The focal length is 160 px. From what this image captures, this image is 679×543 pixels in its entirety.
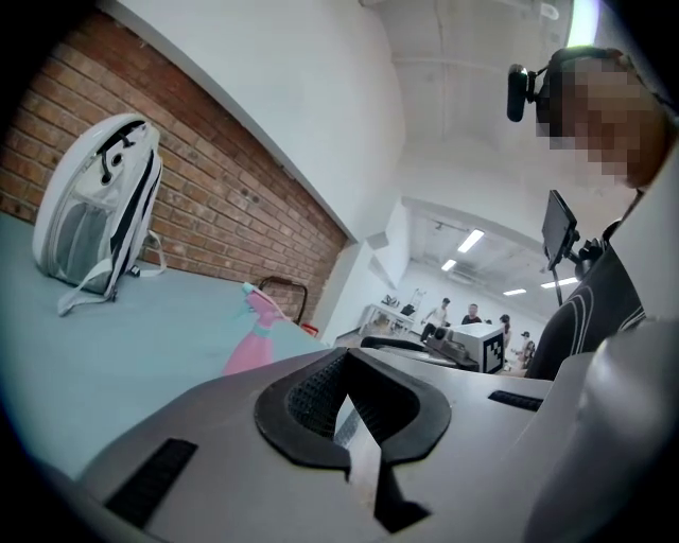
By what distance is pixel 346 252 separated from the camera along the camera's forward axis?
1.695 metres

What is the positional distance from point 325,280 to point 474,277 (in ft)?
18.486

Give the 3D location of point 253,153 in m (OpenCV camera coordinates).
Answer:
(-0.432, -0.568, 0.614)

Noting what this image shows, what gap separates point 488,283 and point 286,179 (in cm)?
662.0

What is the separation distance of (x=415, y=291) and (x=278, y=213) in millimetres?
5644

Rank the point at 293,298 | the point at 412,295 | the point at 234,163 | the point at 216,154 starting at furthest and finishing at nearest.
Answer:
1. the point at 412,295
2. the point at 293,298
3. the point at 234,163
4. the point at 216,154

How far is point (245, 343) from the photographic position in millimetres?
227

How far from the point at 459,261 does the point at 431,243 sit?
131.5 cm

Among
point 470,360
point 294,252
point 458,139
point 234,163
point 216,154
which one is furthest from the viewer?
point 458,139

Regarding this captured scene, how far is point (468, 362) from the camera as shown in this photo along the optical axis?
0.149 m

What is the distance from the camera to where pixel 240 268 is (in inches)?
31.73

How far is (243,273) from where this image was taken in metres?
0.831

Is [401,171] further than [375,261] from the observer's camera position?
No

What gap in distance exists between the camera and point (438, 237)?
3946mm

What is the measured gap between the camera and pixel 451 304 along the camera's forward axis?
16.320ft

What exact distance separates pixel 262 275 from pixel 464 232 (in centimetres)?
406.9

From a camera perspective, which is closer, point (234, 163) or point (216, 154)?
point (216, 154)

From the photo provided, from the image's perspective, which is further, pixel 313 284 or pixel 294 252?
pixel 313 284

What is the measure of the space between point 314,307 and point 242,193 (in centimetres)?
126.0

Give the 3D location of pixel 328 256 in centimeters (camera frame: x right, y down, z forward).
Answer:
(-13.4, -13.8, 153.6)

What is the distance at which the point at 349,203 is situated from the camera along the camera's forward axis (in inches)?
49.17

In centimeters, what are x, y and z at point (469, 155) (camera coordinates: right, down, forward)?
(157.4, -142.8, 141.1)

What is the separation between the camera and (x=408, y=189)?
1.669 metres
